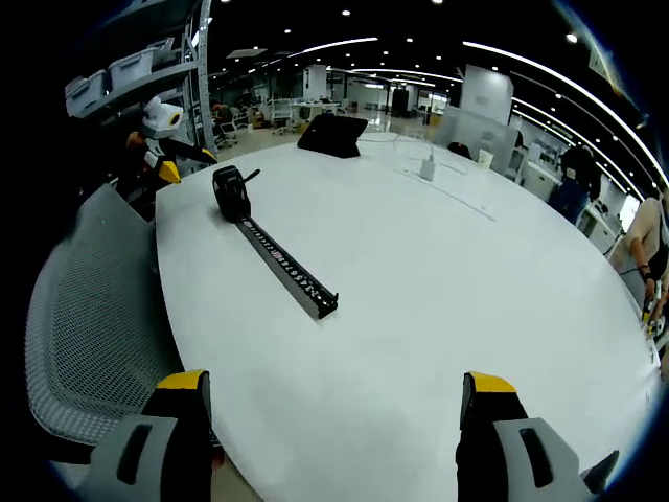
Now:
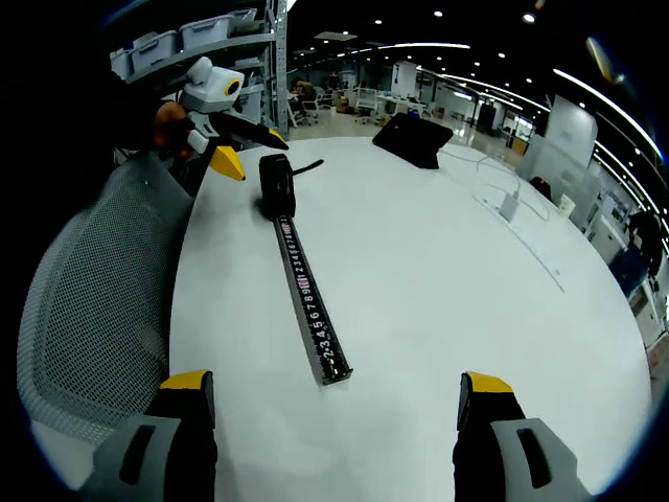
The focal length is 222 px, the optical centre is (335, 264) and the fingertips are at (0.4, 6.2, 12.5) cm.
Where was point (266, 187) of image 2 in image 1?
[220, 197]
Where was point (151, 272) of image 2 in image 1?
[135, 284]
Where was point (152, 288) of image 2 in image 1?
[139, 298]
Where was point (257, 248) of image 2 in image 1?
[228, 245]
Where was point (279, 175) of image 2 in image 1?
[233, 182]
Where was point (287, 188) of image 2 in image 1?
[242, 193]
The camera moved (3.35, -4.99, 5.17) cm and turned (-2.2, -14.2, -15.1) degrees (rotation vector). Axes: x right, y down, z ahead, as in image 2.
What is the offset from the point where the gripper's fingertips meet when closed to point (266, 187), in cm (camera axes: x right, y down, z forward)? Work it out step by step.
Same point in image 1: (220, 197)
Lens distortion: too large to triangulate
Estimated depth ≈ 29.7 cm
Right of the camera ≈ -10.1 cm
Down from the camera ≈ -11.1 cm
From the fingertips = (right, down, depth) - fingertips = (-10.1, -11.1, 29.7) - (0.4, 6.2, 12.5) = (-10.5, -17.3, 17.2) cm
Between the fingers? no
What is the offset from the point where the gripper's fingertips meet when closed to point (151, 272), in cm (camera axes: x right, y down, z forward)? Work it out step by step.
Same point in image 1: (135, 284)
Lens distortion: too large to triangulate
Estimated depth ≈ 21.6 cm
Right of the camera ≈ -24.1 cm
Down from the camera ≈ 1.0 cm
From the fingertips = (right, down, depth) - fingertips = (-24.1, 1.0, 21.6) - (0.4, 6.2, 12.5) = (-24.5, -5.2, 9.1) cm
Between the fingers? no
